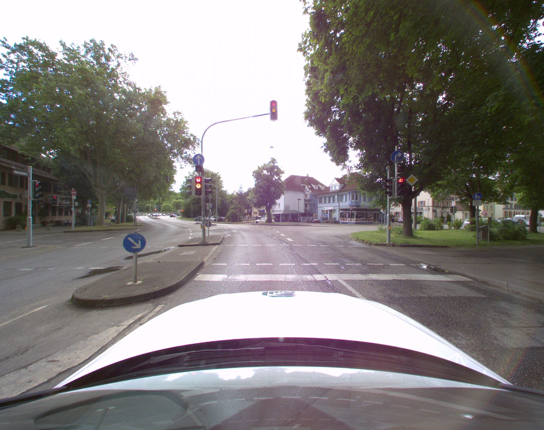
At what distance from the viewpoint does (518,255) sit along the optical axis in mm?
8369

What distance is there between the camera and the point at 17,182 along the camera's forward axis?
22.7m

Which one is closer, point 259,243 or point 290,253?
point 290,253

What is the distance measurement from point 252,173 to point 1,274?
31654 millimetres

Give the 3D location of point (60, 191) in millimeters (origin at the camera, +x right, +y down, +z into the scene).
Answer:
(-29948, -3073, 28254)

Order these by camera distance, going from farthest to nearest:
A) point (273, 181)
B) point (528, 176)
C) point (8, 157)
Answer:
point (273, 181), point (8, 157), point (528, 176)

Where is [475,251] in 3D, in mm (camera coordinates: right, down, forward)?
(9303, 1712, 9486)

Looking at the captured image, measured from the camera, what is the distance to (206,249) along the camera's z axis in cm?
890

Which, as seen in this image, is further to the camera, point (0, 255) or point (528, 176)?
point (528, 176)

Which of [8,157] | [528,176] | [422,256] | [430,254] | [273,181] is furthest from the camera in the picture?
[273,181]

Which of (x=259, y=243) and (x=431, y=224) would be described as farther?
(x=431, y=224)

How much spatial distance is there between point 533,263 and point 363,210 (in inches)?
1532

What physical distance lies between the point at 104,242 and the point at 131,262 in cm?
800

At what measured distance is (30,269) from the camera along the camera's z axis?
6120mm

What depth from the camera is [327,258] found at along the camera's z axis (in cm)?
694

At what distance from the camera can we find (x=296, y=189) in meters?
58.4

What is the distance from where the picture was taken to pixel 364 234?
16.1 meters

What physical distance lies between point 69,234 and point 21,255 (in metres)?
12.5

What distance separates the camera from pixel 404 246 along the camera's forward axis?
10.3 m

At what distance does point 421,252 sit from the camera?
840 cm

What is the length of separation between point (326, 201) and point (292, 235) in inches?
1506

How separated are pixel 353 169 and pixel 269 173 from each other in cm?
2098

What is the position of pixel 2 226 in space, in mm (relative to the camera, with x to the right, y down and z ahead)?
(-27578, 1263, 20544)
